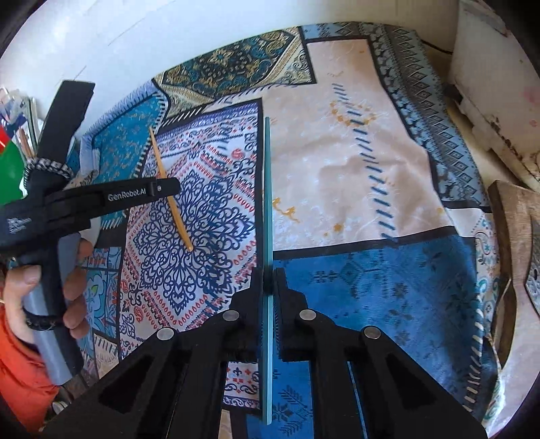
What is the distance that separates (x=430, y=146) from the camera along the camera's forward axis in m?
0.156

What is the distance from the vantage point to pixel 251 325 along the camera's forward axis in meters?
0.077

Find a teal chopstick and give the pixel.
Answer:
(267, 189)

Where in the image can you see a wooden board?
(513,257)

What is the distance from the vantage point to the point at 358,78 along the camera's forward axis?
0.208 m

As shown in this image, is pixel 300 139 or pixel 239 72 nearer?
pixel 300 139

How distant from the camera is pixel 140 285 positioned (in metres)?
0.183

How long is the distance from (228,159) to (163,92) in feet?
0.716

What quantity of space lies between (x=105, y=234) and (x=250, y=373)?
0.828 feet

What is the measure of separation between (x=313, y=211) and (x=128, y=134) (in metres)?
0.367

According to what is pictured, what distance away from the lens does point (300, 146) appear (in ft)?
0.623

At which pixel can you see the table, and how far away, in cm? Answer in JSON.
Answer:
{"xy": [365, 149], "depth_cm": 17.1}

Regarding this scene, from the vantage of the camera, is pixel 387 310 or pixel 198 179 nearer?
pixel 387 310

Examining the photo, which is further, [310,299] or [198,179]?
[198,179]

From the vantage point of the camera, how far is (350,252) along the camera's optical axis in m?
0.146

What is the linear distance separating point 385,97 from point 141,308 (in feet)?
1.206

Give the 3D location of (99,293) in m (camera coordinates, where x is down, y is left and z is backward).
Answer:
(0.091, 0.213, -0.197)

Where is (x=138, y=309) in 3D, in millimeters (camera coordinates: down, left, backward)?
(89, 130, -175)

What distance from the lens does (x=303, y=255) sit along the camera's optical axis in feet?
0.508

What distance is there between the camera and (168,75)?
0.809 ft
